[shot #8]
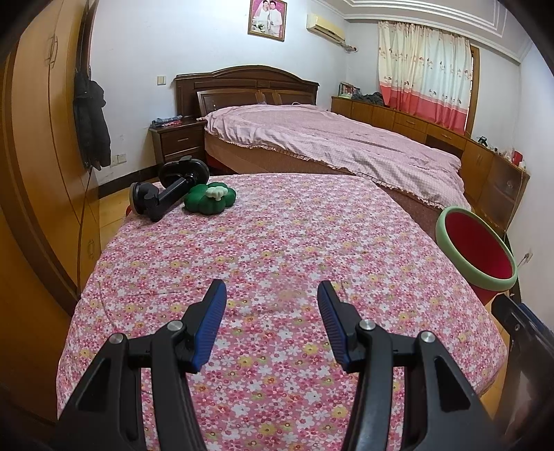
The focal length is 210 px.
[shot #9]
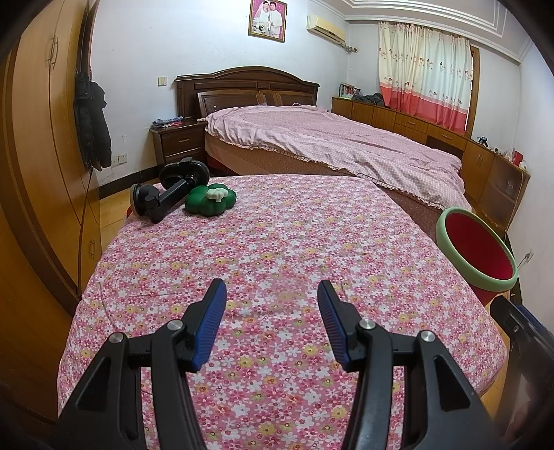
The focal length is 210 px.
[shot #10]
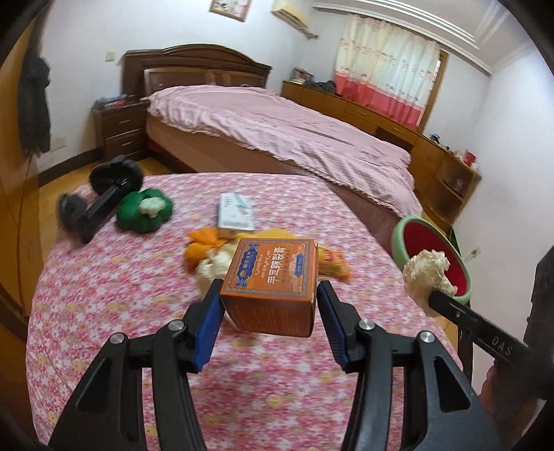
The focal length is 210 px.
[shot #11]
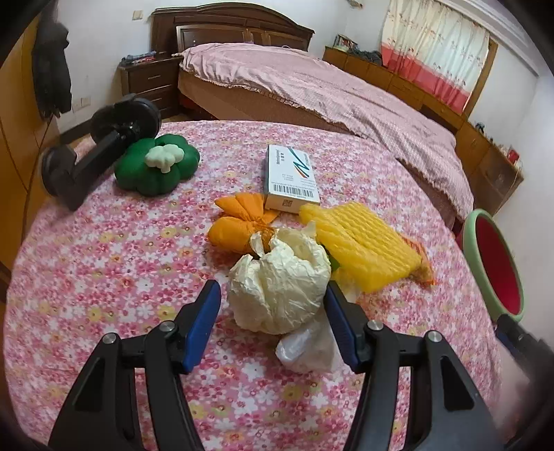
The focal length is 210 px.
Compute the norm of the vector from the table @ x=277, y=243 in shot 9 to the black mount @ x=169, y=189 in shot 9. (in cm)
21.8 centimetres
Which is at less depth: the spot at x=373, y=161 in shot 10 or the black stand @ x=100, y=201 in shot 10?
the black stand @ x=100, y=201 in shot 10
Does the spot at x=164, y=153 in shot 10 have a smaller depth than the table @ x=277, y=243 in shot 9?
no
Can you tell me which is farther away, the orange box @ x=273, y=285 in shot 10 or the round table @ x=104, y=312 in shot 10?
the round table
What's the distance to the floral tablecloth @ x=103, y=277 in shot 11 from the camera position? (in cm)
12.1 centimetres
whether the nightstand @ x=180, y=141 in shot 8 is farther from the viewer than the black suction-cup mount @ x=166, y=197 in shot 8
yes
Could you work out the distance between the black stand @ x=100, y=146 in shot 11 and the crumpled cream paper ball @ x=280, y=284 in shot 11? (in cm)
22.5 centimetres
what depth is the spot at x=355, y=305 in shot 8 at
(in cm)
21.6 centimetres
